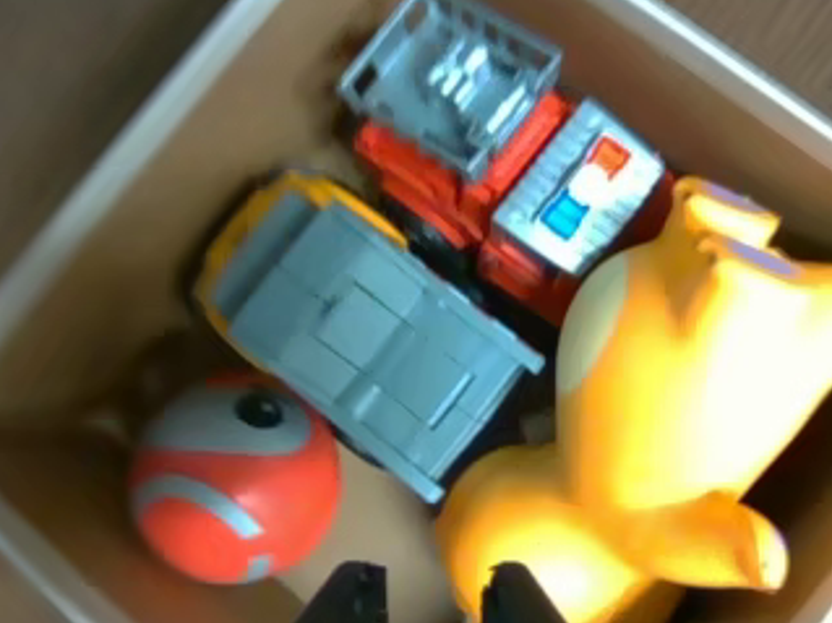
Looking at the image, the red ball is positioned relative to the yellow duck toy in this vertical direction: down.
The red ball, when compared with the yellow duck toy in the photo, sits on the left.
